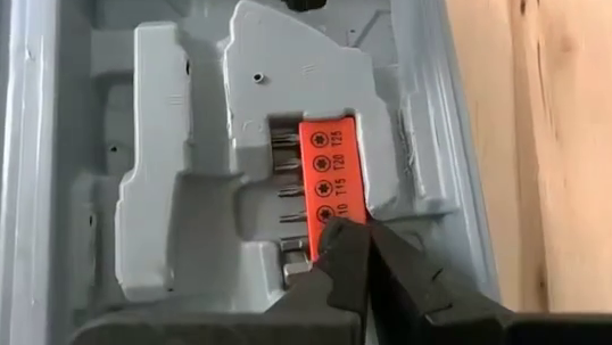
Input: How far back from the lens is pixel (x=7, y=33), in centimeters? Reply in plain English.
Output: Looks like 10.8 centimetres.
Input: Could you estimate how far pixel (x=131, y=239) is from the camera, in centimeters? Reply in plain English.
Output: 10.0 centimetres.
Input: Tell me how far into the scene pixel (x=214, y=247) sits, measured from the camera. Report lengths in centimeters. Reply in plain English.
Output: It's about 10.6 centimetres away.
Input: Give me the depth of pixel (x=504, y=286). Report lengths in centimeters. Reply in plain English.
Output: About 11.8 centimetres from the camera.
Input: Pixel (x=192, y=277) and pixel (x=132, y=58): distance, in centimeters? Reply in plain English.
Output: About 7.0 centimetres.
